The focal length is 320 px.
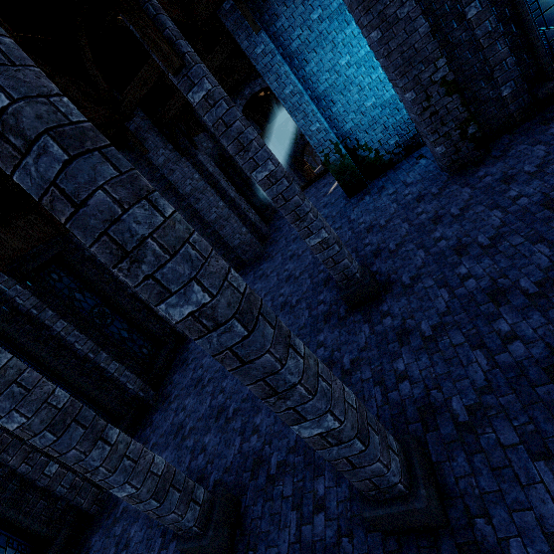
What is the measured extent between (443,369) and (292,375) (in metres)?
3.03

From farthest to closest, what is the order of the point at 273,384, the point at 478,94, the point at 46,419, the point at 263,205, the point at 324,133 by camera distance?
1. the point at 263,205
2. the point at 324,133
3. the point at 478,94
4. the point at 46,419
5. the point at 273,384

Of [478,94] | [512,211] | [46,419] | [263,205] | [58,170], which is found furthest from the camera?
[263,205]

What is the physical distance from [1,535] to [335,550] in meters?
7.26

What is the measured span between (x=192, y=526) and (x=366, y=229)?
26.1ft

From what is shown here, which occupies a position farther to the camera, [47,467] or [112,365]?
[112,365]

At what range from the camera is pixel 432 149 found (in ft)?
28.4

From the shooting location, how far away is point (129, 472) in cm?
408

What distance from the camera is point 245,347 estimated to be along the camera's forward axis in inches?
96.7

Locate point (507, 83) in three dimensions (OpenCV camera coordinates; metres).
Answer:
(5.42, -4.57, 7.62)

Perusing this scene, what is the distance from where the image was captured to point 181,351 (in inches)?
478

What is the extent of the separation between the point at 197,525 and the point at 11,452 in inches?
207

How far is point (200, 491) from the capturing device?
4752 mm

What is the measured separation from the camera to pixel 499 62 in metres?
7.43

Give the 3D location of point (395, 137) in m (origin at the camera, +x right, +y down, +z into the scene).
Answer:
(4.14, -4.90, 11.26)

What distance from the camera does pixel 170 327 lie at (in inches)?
486

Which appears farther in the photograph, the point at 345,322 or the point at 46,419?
the point at 345,322

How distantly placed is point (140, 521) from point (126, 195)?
7233 millimetres

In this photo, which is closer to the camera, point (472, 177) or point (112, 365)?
point (472, 177)

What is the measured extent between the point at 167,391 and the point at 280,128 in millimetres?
25073

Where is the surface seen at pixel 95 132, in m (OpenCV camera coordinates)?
(-1.24, -0.98, 2.10)

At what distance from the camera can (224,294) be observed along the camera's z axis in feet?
7.68

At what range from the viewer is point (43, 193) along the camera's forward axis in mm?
1956
